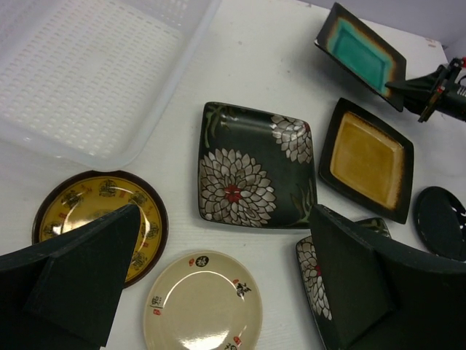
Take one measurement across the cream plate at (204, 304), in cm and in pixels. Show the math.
True size ≈ 14.9 cm
Opposite edges: (146, 300), (261, 300)
Size in pixels = 261 - 146 = 115 px
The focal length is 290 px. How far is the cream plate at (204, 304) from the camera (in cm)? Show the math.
Depth = focal length * true size / size in pixels = 290 * 14.9 / 115 = 37.6 cm
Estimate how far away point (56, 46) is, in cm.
40.2
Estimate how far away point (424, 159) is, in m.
0.609
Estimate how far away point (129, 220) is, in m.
0.137
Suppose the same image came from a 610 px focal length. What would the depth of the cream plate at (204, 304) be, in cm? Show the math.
Depth = focal length * true size / size in pixels = 610 * 14.9 / 115 = 79.0 cm
